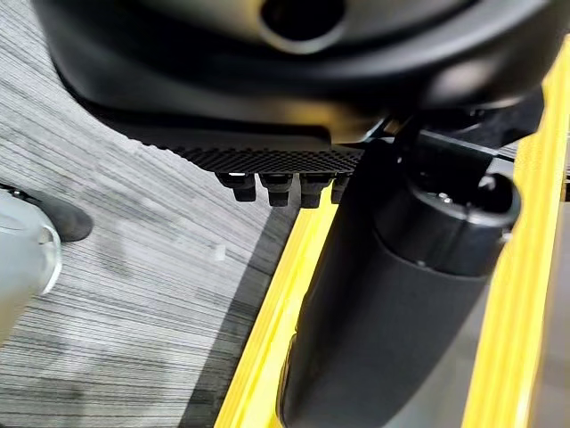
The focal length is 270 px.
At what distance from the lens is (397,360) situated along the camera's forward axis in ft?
0.23

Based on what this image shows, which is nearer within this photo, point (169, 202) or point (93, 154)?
point (93, 154)

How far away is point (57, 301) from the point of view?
0.48 m

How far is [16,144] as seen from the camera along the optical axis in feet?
1.42

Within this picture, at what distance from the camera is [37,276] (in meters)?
0.23

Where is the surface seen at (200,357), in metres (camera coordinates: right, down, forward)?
(-0.242, 0.325, 0.676)

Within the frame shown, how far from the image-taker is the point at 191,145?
70mm

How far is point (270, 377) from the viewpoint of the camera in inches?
21.56

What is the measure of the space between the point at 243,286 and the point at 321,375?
0.70 meters

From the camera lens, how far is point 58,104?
464 mm

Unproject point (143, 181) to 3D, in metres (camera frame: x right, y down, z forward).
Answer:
(-0.318, -0.093, 0.559)

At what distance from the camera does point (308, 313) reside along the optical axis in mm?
76

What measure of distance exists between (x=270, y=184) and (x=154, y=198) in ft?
1.63

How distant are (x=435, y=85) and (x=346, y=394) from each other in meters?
0.08

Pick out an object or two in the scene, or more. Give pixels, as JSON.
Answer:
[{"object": "yellow shelf", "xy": [267, 357]}]

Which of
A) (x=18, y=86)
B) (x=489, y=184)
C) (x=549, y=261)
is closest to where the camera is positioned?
(x=489, y=184)

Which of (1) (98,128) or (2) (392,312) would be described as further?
(1) (98,128)

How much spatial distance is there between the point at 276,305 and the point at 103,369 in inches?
14.22
